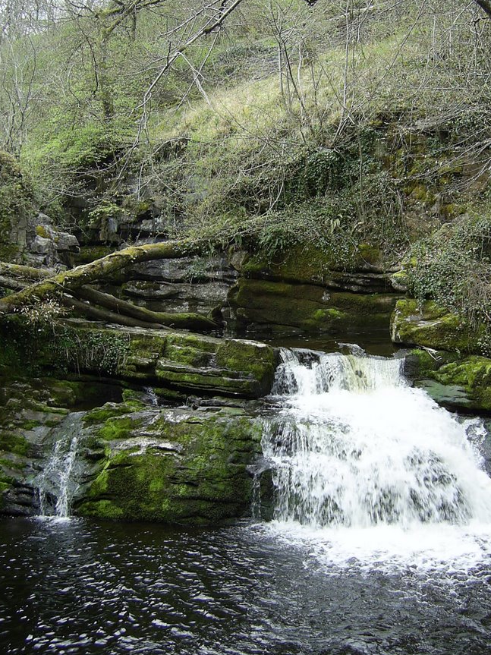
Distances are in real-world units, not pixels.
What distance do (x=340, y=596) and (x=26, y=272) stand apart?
6588mm

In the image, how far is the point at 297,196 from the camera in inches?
468

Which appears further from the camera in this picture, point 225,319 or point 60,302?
point 225,319

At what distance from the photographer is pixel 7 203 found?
9505 mm

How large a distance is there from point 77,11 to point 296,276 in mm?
10240

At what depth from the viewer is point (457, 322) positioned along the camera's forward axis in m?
8.27

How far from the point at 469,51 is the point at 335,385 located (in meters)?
6.57

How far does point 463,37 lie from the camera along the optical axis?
9.57 metres

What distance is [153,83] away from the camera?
13.3 ft

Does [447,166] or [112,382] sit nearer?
[112,382]

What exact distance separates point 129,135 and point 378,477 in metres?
11.4

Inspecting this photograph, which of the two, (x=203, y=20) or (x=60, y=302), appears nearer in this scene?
(x=203, y=20)

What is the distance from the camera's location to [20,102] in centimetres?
1368

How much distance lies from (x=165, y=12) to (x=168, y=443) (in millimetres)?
12851

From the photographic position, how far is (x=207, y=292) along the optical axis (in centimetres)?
1268

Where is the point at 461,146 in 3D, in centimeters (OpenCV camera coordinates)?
(431, -363, 1069)

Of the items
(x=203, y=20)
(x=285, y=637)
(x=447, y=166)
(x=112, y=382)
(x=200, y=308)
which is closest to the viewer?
(x=285, y=637)

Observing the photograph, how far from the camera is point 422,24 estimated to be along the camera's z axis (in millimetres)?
10578

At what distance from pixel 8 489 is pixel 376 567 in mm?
4635

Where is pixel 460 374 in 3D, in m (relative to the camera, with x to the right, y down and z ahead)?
(3.08, 0.67, 7.78)

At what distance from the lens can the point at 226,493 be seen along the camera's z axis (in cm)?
653

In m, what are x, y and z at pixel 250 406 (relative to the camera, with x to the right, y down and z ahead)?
(0.08, 1.13, 7.89)

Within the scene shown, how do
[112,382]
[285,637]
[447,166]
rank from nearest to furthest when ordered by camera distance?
[285,637], [112,382], [447,166]
